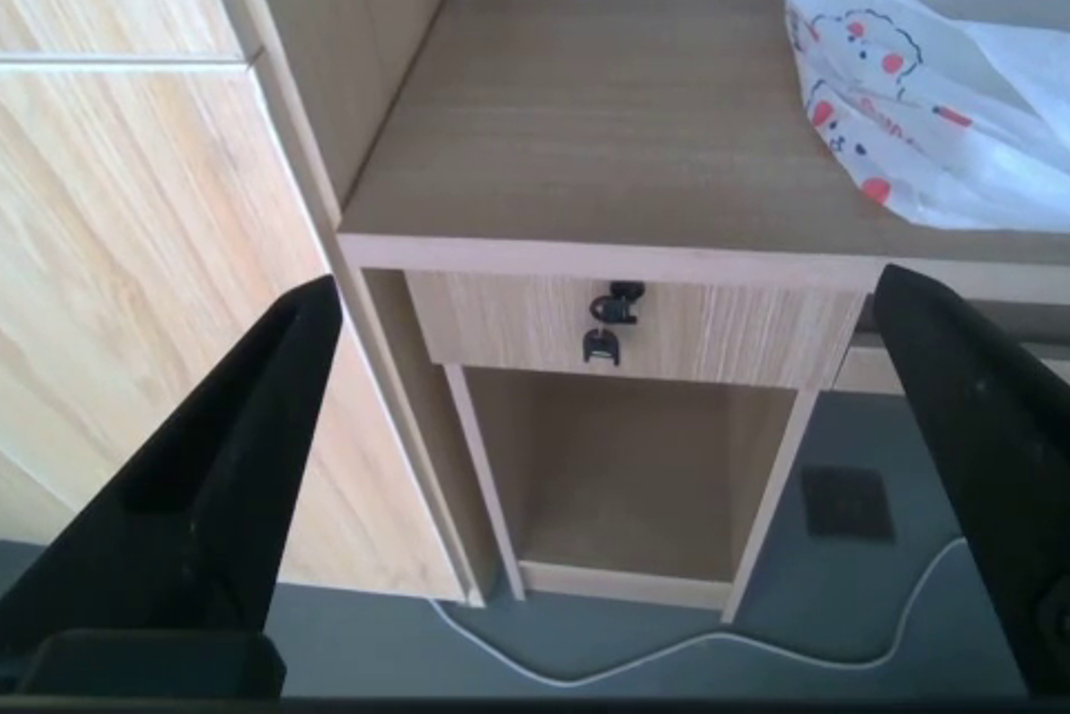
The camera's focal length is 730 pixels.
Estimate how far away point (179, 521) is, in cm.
8.4
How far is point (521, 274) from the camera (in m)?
0.46
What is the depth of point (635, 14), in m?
0.58
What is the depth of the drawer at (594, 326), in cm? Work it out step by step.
Real size ≈ 28.7 cm
Edges: (419, 316), (845, 341)
Size in the image = √((845 − 419)² + (341 − 316)²) = 427 px
Distance = focal length × real size ÷ size in the image = 730 × 28.7 ÷ 427 = 49.1 cm
